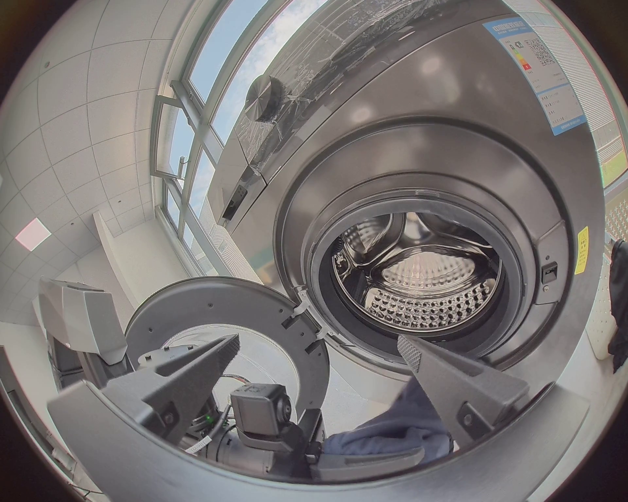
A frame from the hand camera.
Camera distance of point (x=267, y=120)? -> 17.1 cm
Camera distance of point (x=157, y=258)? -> 282.2 cm
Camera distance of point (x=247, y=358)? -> 25.1 cm
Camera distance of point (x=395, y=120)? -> 11.9 cm
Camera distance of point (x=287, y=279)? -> 34.2 cm
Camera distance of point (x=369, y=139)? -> 14.1 cm
